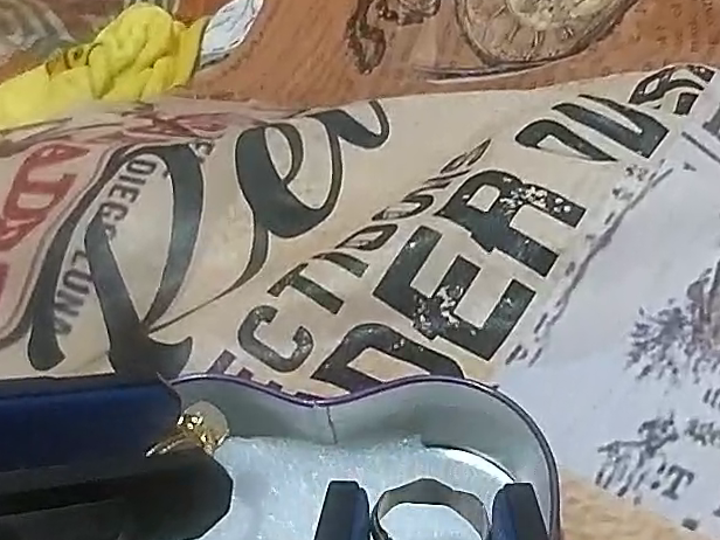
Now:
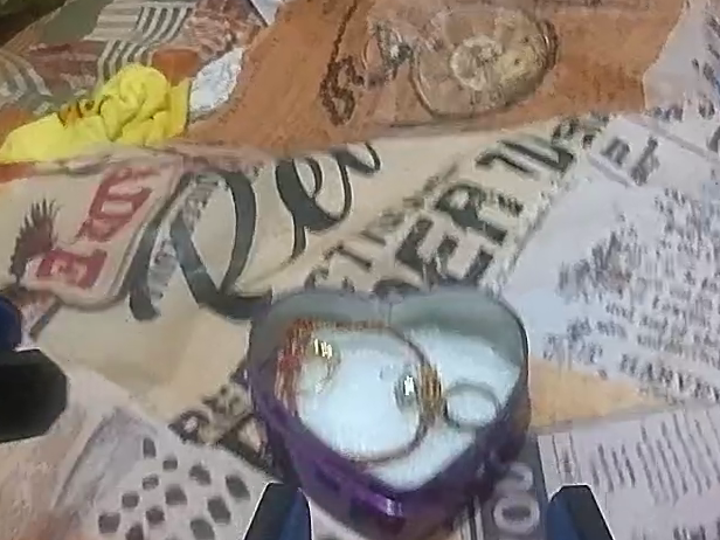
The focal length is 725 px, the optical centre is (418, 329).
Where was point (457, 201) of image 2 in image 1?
[482, 201]
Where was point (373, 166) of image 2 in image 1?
[379, 136]
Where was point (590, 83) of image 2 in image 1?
[686, 23]
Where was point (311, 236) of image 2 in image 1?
[277, 243]
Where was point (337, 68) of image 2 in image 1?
[367, 1]
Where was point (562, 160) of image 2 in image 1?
[647, 135]
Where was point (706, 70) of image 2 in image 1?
out of view
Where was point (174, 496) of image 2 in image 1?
out of view
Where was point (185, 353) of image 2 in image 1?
hidden
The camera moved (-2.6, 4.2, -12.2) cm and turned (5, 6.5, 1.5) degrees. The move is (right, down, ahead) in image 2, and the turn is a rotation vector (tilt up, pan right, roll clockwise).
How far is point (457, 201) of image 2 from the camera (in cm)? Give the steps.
Match in image 1: (482, 201)
Lens distortion: small
Without the rotation = (482, 201) rotated by (-5, -6.5, -1.5) degrees = (397, 265)
Parallax in y = 265 - 201 = 64 px
Pixels from centre = 265 - 329 = -64 px
Depth = (focal length * move down - pixels from centre * move ahead) / parallax = (725 * 4.2 - (-64) * (-12.2)) / 64 = (3045 - 780.8) / 64 = 2264.2 / 64 = 35.4 cm
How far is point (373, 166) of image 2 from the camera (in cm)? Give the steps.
Match in image 1: (379, 136)
Lens distortion: small
Without the rotation = (379, 136) rotated by (-5, -6.5, -1.5) degrees = (293, 203)
Parallax in x = 293 - 373 = -80 px
Pixels from centre = 293 - 418 = -125 px
Depth = (focal length * move right - pixels from centre * move ahead) / parallax = (725 * (-2.6) - (-125) * (-12.2)) / (-80) = (-1885 - 1525) / (-80) = -3410 / (-80) = 42.6 cm
